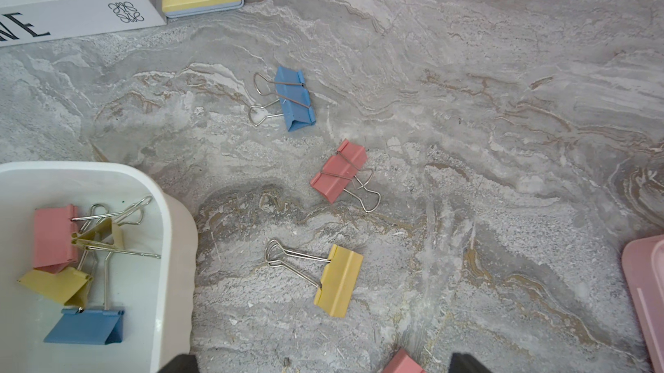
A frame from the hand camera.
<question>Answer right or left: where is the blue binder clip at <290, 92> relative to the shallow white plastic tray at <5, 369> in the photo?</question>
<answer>right</answer>
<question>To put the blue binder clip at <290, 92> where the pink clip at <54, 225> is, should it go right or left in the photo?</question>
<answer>left</answer>
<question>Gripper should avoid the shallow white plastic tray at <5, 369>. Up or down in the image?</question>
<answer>up</answer>
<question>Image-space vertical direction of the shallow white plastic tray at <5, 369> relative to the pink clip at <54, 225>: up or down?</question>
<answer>down</answer>
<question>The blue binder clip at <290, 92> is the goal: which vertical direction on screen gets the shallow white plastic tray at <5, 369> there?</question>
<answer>up</answer>
